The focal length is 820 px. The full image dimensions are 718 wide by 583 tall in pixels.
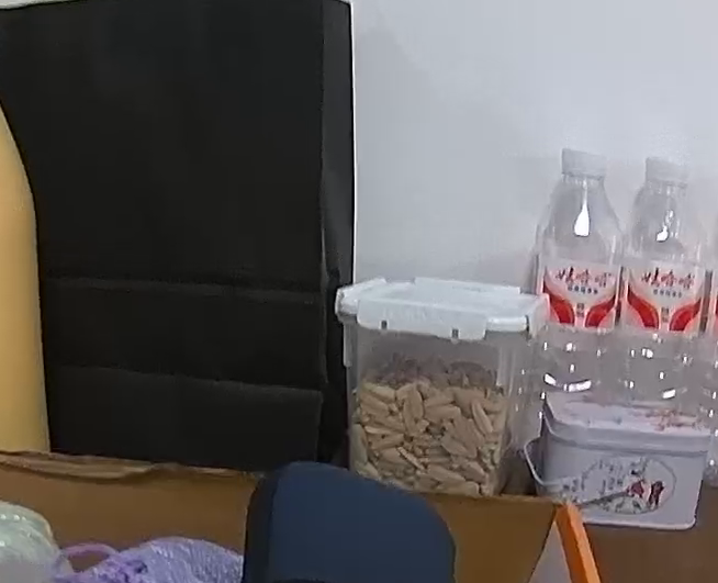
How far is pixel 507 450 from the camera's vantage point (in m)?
0.50

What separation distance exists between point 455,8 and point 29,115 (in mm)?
316

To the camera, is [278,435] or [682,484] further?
[278,435]

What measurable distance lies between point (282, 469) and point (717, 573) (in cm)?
28.9

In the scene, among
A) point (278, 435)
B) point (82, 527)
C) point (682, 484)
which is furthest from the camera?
point (278, 435)

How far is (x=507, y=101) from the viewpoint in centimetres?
58.9

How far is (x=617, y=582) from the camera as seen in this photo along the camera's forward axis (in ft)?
1.32

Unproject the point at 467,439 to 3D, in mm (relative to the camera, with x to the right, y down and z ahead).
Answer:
(66, 88, 484)

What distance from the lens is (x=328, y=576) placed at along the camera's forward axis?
228 mm

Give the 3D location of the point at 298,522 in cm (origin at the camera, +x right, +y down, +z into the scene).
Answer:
(-1.9, 7.2, 25.0)

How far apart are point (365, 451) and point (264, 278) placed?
0.415ft

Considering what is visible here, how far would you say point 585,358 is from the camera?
55.0cm

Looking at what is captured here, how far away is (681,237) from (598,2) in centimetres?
18.2

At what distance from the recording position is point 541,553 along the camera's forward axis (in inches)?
13.09

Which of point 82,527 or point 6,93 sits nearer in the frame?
point 82,527

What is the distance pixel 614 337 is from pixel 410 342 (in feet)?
0.52

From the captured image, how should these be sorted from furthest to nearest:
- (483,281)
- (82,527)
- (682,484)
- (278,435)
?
(483,281) → (278,435) → (682,484) → (82,527)

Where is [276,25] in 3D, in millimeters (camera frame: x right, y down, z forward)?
(-47, -166, 488)

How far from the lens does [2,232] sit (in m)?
0.44

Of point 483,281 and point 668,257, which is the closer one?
point 668,257

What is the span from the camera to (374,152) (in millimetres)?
609

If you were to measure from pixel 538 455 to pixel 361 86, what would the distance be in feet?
0.97

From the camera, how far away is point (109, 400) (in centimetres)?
54.3
